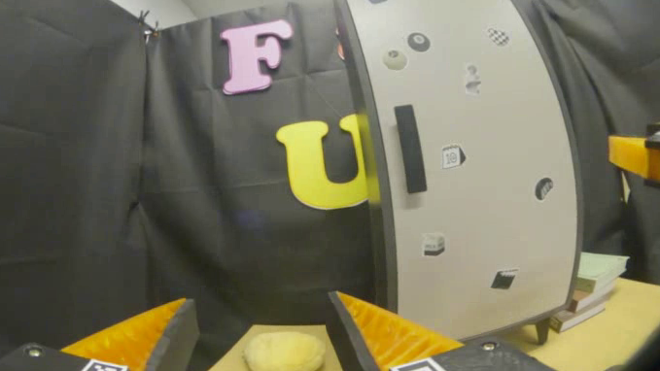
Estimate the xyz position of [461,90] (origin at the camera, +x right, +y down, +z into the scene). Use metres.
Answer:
(0.259, -0.190, 0.533)

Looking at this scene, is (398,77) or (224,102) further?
(224,102)

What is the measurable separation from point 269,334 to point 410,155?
0.576 m

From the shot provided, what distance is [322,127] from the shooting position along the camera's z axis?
100.9cm

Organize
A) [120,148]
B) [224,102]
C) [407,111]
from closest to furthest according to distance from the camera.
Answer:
[407,111] → [120,148] → [224,102]

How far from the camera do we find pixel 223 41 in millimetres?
1067

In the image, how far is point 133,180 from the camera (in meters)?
0.936

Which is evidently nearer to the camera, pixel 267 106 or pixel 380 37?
pixel 380 37

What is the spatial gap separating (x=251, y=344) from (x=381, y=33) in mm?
842

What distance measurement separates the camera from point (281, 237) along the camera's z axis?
99.9cm

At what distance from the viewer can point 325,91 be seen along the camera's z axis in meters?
1.042

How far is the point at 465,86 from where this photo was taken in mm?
532

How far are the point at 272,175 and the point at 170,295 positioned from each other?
64.5 cm

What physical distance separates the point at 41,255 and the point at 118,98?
0.694 metres

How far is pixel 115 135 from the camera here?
87.0 centimetres

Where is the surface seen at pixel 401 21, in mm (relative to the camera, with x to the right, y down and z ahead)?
(164, -361, 537)

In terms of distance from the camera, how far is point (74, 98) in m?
0.681

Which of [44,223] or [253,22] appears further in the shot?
[253,22]

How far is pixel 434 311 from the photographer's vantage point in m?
0.536

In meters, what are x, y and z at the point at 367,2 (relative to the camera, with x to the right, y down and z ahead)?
(0.101, -0.422, 0.541)

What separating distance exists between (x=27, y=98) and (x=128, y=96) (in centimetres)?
45.9

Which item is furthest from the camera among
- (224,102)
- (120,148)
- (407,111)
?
(224,102)

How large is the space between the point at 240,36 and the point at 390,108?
2.918 ft
